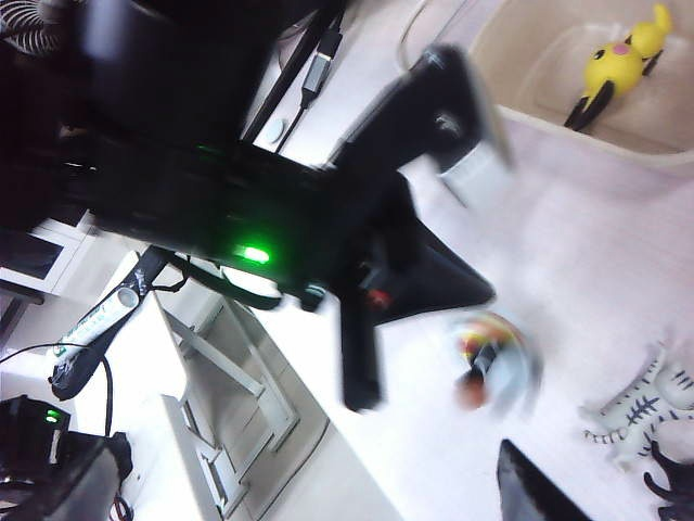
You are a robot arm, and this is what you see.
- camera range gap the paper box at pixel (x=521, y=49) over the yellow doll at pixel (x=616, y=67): 6.7cm
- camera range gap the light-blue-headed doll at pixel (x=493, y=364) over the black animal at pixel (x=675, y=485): 7.6cm
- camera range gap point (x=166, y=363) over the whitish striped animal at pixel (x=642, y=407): 103.5cm
